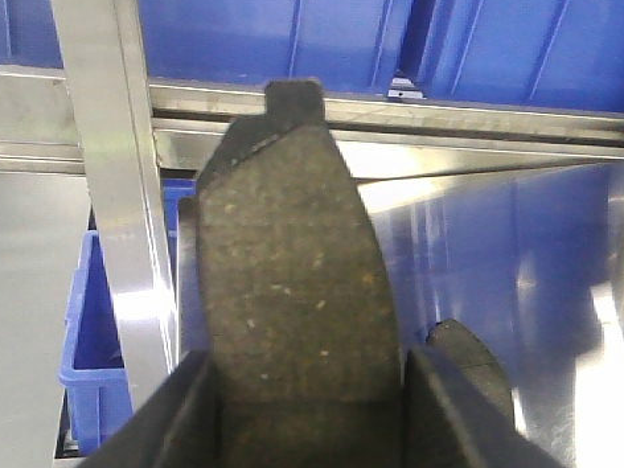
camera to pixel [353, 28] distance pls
72.0 cm.
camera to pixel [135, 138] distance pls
58.5 cm.
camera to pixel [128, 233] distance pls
63.2 cm.
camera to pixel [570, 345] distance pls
45.7 cm.
